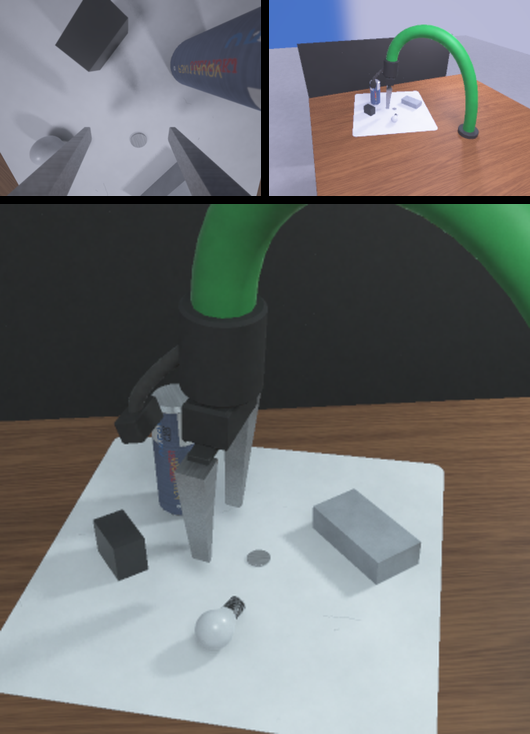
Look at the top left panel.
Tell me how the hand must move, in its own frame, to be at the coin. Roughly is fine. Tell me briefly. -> Travel 1cm to the right, 4cm down and 3cm forward.
